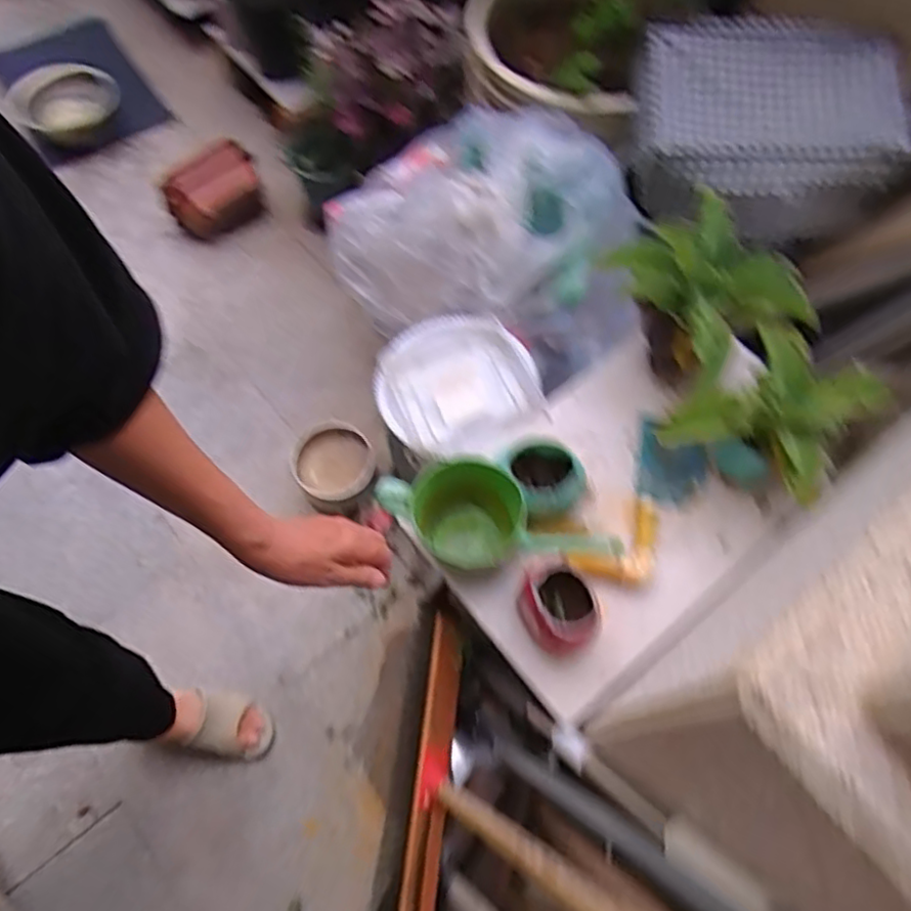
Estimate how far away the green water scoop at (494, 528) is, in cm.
89.4
